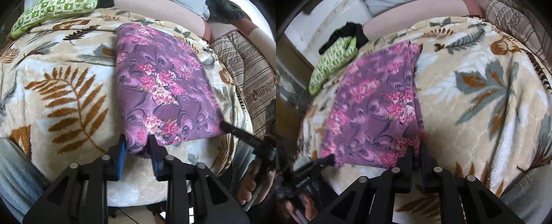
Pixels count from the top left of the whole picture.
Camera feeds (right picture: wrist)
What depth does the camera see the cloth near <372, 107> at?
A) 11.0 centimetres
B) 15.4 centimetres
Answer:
B
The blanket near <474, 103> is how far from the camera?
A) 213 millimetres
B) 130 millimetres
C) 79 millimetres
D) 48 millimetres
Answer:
B
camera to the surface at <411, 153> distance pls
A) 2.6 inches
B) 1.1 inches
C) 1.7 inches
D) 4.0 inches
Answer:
D
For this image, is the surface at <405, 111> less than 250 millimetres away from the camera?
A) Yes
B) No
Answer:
A
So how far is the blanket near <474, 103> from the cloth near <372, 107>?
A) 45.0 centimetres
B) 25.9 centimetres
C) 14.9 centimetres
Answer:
C
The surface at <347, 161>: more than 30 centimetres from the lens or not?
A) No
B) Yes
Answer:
A
